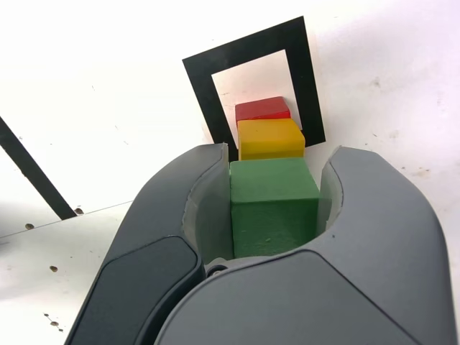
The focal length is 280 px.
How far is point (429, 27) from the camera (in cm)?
21.0
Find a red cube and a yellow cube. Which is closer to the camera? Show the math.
Red cube: pixel (262, 109), depth ≈ 21.7 cm
Yellow cube: pixel (269, 139), depth ≈ 17.2 cm
Depths: 17.2 < 21.7
Closer to the camera: yellow cube
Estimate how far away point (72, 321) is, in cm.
39.3
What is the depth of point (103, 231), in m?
0.311
